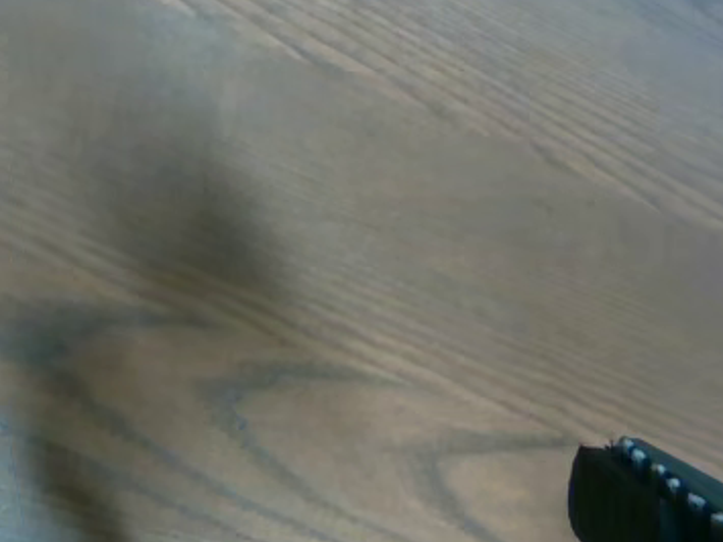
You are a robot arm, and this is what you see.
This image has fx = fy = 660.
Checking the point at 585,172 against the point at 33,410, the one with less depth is the point at 33,410.
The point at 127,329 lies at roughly 30 centimeters from the camera.
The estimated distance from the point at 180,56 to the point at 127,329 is 16 centimeters.
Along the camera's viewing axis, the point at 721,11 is 62 centimeters out.
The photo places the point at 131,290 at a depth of 31 centimeters.
